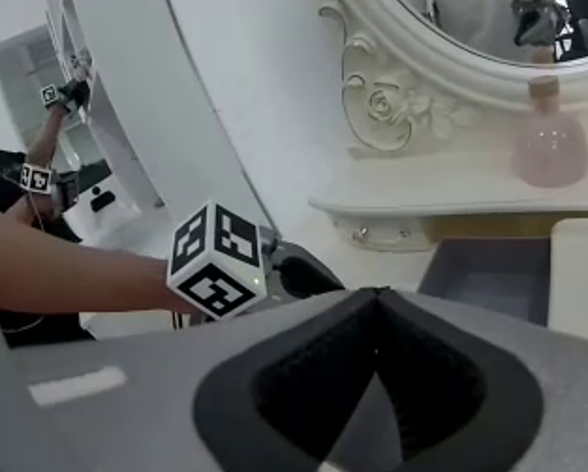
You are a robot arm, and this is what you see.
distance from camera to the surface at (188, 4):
60.2 centimeters
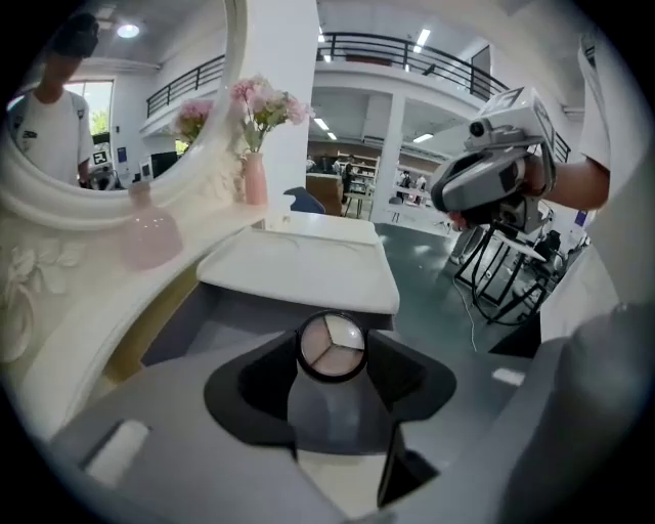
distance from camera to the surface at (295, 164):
76.1 centimeters
